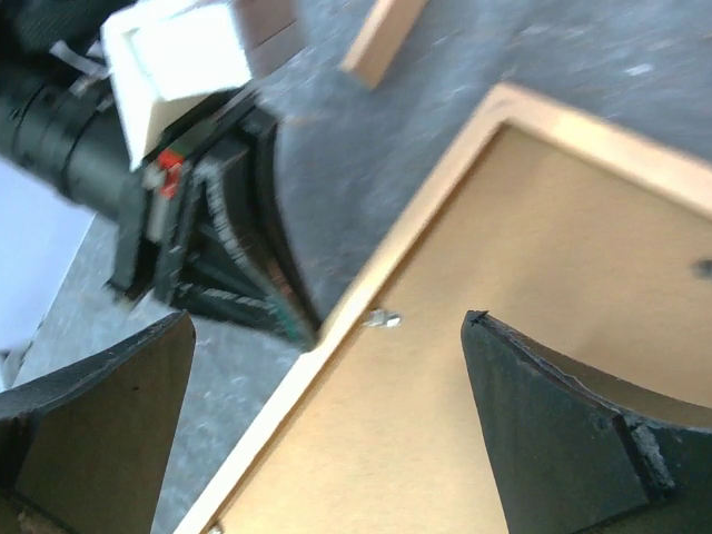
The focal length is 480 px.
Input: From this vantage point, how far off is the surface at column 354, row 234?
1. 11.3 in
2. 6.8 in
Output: 1. 11.3 in
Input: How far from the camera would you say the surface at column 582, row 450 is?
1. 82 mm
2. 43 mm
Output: 1. 82 mm
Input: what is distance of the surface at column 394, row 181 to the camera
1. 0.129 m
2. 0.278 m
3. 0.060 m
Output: 2. 0.278 m
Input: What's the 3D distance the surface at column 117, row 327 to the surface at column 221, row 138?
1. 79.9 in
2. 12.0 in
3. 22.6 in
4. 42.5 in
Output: 2. 12.0 in
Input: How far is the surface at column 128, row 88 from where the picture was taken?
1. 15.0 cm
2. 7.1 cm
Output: 1. 15.0 cm
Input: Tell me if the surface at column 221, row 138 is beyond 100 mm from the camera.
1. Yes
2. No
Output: 1. Yes
